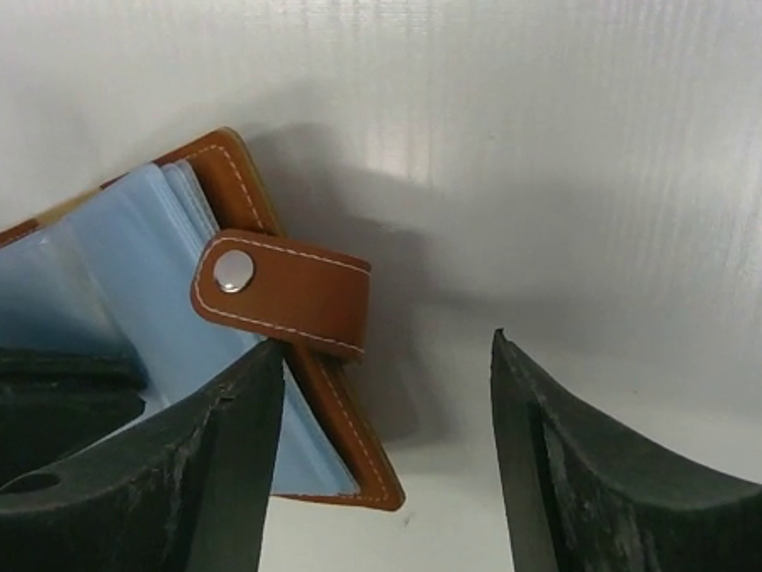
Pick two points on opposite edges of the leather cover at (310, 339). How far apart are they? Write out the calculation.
Physical size: about 10.5 cm
Edge pixels: (197, 138), (402, 501)
Size in the image = sqrt((402 - 197)^2 + (501 - 138)^2) = 417 px
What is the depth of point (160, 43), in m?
0.169
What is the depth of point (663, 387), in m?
0.159
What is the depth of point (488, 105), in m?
0.148
